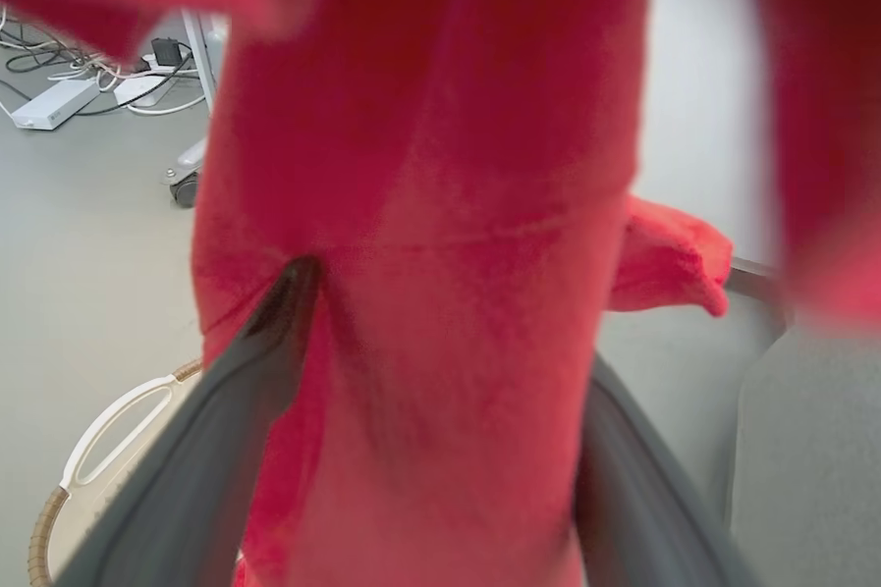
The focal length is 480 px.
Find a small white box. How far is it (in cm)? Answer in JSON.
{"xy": [42, 113], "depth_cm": 103.4}
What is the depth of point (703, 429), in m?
0.57
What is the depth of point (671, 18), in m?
0.52
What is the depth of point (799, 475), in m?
0.32
